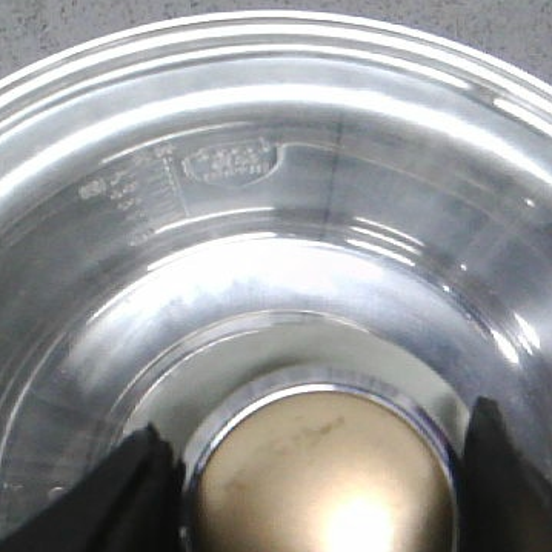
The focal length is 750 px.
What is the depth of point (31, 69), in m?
0.171
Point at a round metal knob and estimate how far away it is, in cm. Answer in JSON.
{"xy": [322, 528], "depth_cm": 10.5}
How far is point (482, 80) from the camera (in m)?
0.186
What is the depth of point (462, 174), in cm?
19.7
